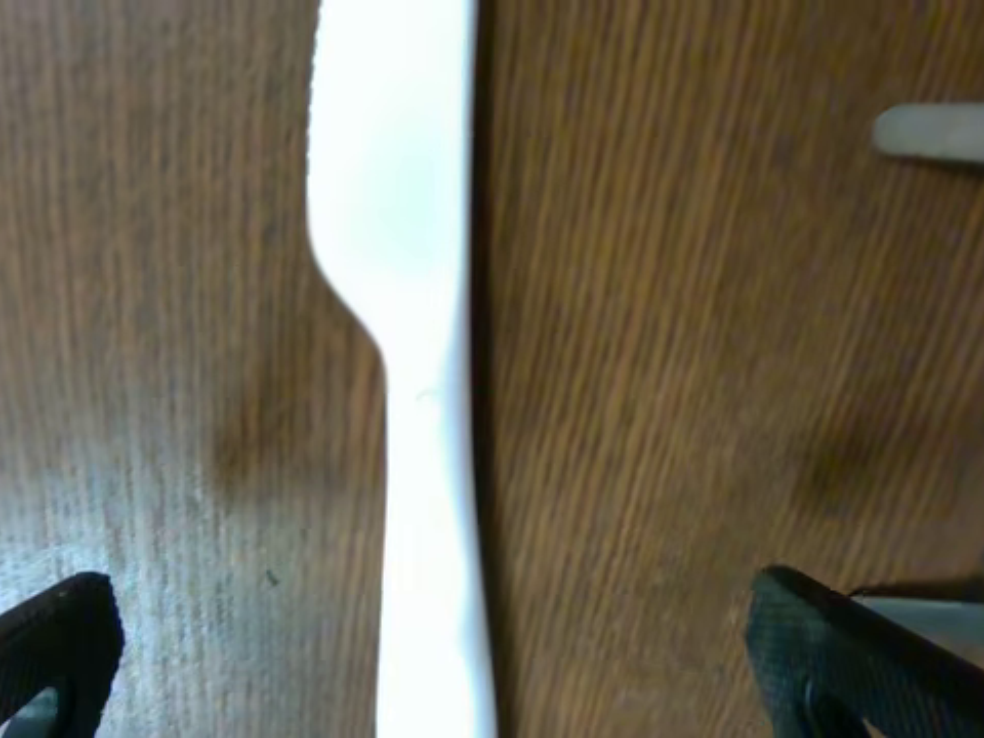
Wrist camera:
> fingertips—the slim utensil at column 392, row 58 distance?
about 3 inches
